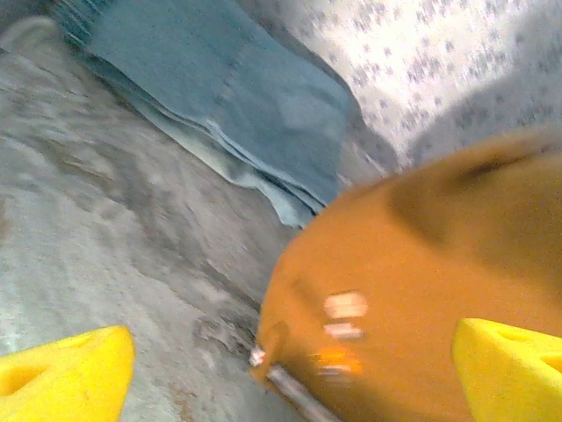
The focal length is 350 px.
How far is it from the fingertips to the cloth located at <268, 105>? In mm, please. 419
